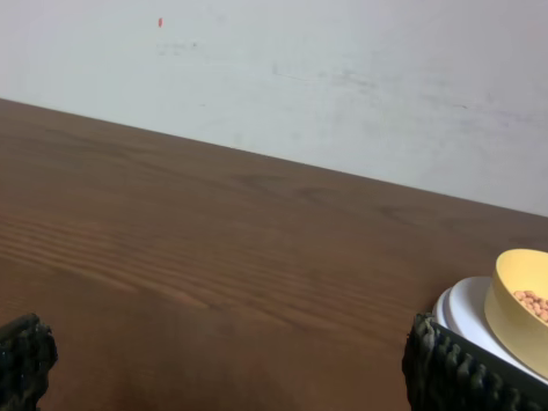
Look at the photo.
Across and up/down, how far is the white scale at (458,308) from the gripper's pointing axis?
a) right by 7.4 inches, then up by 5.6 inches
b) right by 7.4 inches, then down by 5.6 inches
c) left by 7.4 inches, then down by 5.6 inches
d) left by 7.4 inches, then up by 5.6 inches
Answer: b)
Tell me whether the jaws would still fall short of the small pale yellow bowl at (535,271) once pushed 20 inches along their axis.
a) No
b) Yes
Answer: a)
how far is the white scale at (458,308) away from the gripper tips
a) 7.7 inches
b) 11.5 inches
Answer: b)
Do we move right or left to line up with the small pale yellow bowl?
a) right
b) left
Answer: a)
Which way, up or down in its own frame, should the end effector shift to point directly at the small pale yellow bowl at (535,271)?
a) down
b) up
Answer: a)
